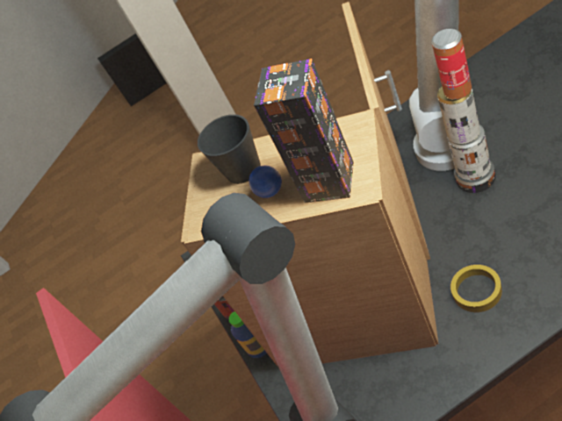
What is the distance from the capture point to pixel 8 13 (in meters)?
3.268

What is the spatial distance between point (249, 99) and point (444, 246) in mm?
2043

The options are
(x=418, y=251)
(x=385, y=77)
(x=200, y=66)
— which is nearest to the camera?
(x=418, y=251)

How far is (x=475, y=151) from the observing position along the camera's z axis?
1454 mm

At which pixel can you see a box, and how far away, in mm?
(305, 131), 953 mm

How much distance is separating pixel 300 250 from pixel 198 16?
10.288 feet

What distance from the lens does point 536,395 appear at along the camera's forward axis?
2073mm

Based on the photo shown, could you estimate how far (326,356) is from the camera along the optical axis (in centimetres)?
139.5

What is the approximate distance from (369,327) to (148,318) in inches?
20.91

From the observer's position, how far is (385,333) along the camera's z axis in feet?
4.341

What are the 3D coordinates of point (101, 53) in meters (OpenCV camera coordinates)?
(-0.949, -0.833, 3.767)

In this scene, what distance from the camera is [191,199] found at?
1.171m

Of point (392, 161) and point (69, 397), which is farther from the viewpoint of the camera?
point (392, 161)

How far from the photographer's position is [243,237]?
0.848 metres

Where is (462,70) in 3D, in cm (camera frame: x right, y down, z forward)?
(33.2, -25.7, 130.6)

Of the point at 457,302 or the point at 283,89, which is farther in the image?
the point at 457,302

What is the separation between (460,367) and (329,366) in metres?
0.254

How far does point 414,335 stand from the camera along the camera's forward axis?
1.326 metres
